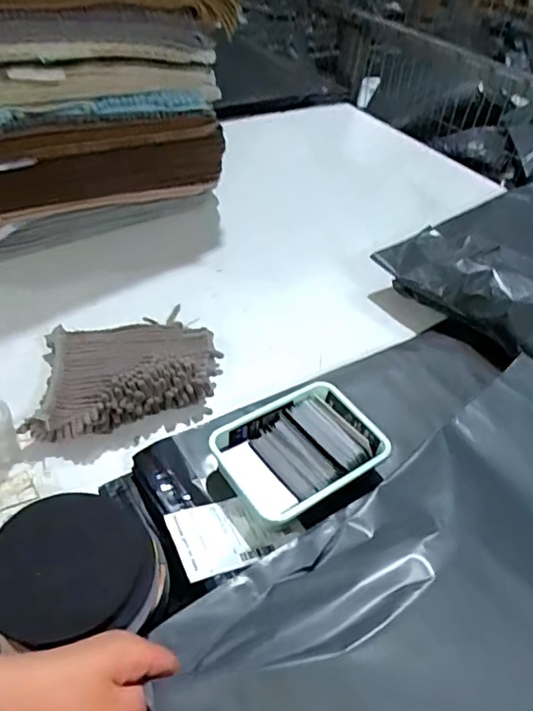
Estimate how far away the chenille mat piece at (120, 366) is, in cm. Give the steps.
Endpoints: (18, 429), (213, 395)
Real size ≈ 25.4 cm
Size in pixels = √((213 − 18)² + (429 − 395)²) = 198 px
Focal length ≈ 550 px
Depth = focal length × real size ÷ size in pixels = 550 × 25.4 ÷ 198 = 70.6 cm
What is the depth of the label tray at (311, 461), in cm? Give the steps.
Endpoints: (232, 489), (358, 408)
Real size ≈ 16.5 cm
Size in pixels = √((358 − 232)² + (489 − 408)²) = 150 px
Depth = focal length × real size ÷ size in pixels = 550 × 16.5 ÷ 150 = 60.5 cm
